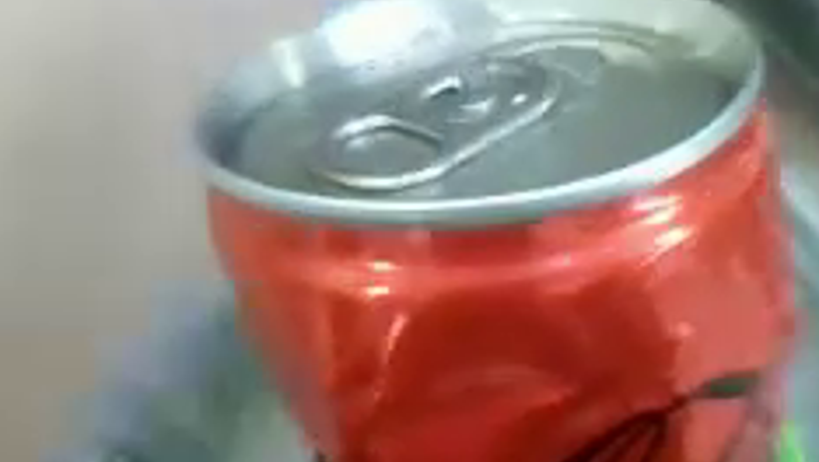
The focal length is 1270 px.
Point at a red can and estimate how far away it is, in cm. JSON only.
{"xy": [498, 201], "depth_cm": 11.1}
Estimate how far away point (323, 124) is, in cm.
12.9
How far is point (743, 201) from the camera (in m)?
0.12
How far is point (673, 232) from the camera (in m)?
0.11
